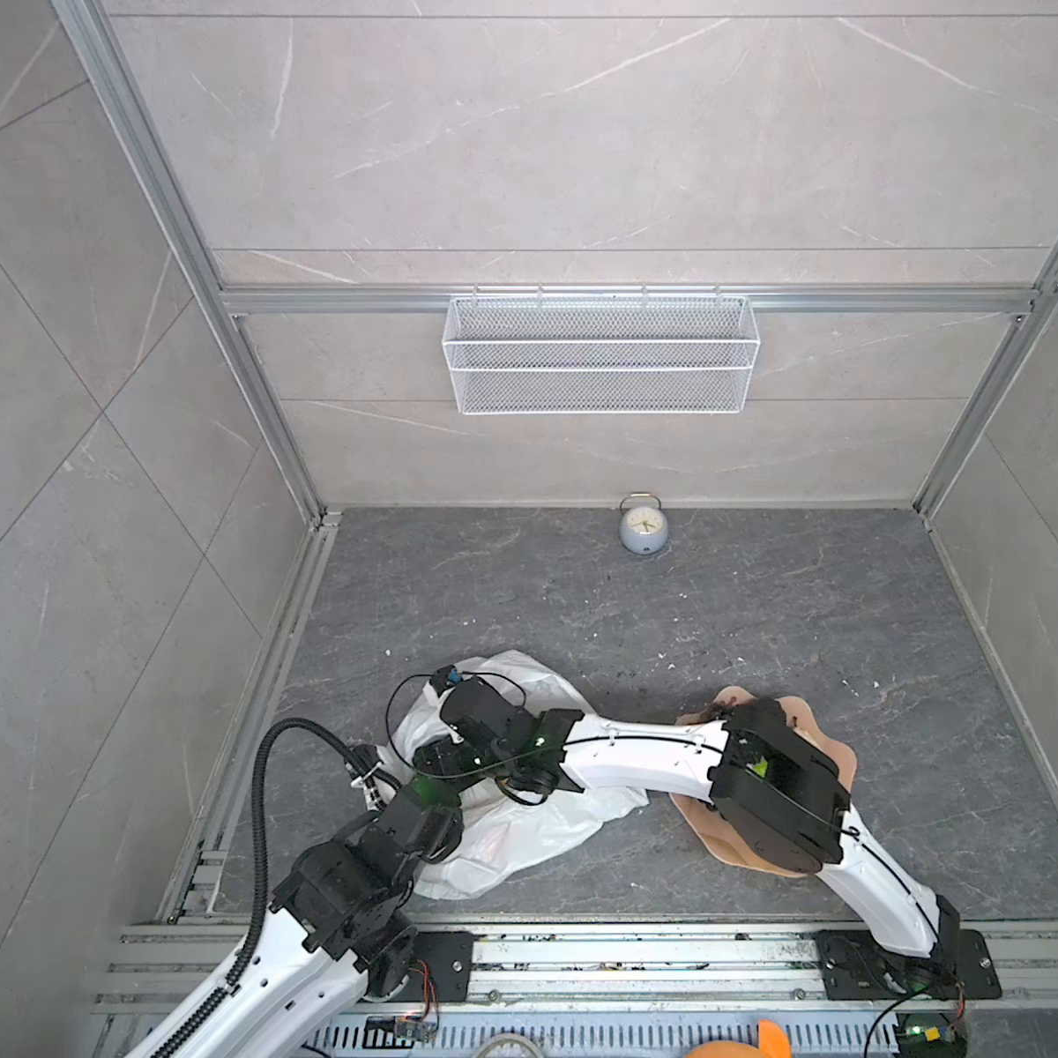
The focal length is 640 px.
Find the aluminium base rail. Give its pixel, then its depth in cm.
(480, 992), 74.1 cm
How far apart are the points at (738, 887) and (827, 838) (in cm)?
32.3
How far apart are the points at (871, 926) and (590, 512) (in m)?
0.80
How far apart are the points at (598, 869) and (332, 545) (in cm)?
73.7
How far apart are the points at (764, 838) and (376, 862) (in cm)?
35.5
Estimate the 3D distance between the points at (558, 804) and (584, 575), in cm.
44.6
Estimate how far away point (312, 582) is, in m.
1.15
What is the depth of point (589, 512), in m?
1.23
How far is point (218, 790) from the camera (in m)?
0.94
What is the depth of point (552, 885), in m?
0.81
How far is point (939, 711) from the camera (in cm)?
96.5
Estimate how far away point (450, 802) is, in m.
0.62
